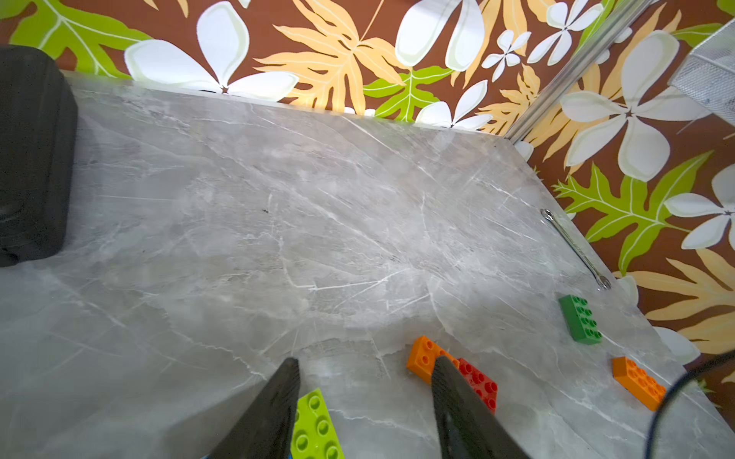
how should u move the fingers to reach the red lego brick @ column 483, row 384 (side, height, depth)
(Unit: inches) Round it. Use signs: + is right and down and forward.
(5, 7, 4)
